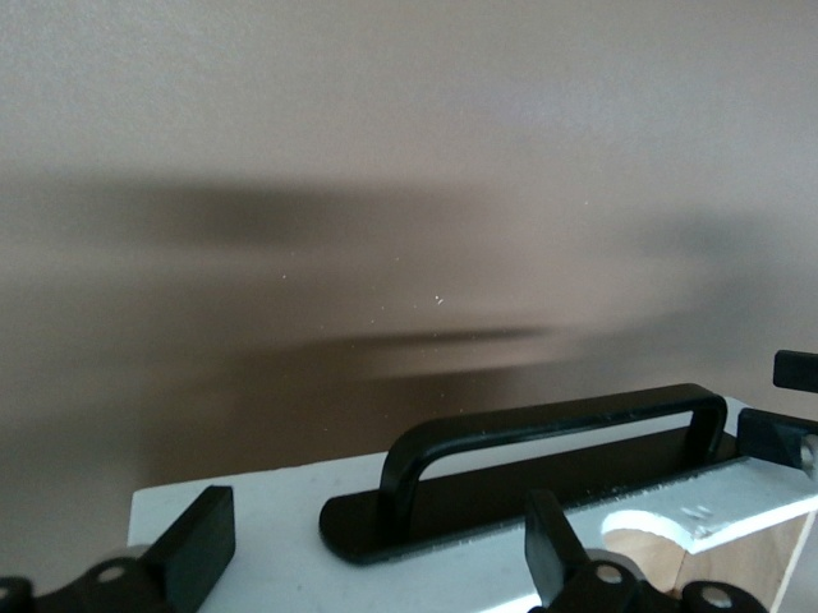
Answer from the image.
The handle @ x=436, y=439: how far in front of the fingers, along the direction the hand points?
0.012 m.
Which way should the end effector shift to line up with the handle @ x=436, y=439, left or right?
Right.
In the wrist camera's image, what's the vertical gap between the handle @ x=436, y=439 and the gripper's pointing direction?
Up 0.016 m.
